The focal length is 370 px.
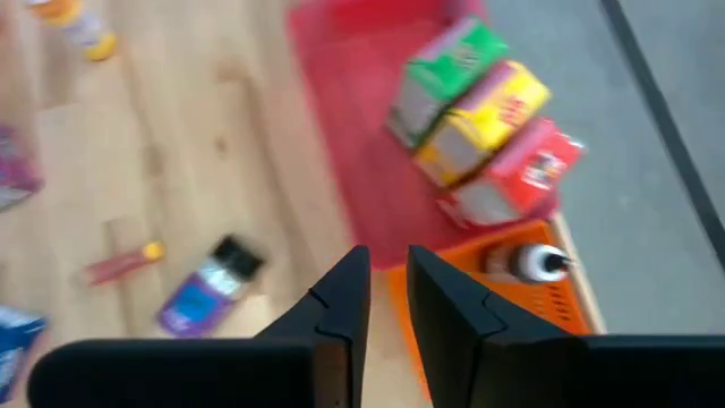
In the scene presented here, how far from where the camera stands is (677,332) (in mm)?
1233

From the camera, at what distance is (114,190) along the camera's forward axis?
359 mm

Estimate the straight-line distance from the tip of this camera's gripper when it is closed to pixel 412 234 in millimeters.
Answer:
267

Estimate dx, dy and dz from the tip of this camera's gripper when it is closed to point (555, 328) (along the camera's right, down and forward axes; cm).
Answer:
(2.2, 0.2, -4.9)

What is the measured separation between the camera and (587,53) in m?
1.43

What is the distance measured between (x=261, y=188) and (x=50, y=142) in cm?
21.4

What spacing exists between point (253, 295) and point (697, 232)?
1.63m

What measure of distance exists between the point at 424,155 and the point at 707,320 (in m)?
1.51

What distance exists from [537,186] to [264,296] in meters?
0.26

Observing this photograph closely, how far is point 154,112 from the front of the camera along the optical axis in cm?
37.6

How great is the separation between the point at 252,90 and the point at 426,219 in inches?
8.98

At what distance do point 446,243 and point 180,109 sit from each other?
0.31 meters

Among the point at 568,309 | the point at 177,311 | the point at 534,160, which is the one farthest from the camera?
the point at 568,309

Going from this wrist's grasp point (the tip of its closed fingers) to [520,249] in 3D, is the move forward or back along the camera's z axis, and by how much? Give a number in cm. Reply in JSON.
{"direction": "forward", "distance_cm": 18.8}

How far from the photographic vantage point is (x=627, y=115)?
138.5cm

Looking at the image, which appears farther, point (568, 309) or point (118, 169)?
point (118, 169)

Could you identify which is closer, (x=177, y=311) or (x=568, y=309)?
(x=177, y=311)

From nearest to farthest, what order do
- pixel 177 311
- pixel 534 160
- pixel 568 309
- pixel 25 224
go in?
pixel 534 160, pixel 177 311, pixel 568 309, pixel 25 224

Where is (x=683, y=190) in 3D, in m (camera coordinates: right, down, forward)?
(1.197, -0.043, 1.340)

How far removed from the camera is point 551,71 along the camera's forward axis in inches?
55.09

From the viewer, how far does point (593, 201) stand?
4.278ft

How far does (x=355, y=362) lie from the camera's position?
0.216 feet

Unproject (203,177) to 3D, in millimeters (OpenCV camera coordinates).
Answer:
(-156, -26, 368)

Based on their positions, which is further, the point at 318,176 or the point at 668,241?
the point at 668,241

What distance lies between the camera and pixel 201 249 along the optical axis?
356 mm

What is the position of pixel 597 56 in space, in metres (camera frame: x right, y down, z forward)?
(0.939, -0.577, 1.431)

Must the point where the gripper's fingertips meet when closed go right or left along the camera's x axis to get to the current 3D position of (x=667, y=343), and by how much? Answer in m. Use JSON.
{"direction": "right", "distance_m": 0.019}
